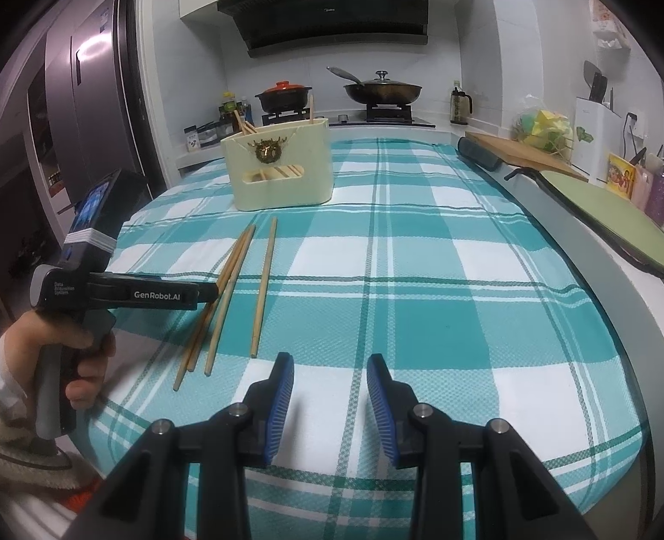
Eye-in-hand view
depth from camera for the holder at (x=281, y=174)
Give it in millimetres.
Somewhere near 369 millimetres.
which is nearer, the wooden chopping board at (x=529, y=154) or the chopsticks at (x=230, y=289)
The closer one is the chopsticks.
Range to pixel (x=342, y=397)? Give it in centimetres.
It's about 14.9 centimetres away.
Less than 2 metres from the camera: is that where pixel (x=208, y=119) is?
Yes.
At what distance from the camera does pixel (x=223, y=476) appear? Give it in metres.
Estimated at 0.046 metres.
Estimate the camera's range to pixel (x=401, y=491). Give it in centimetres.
Depth: 9.6 centimetres.
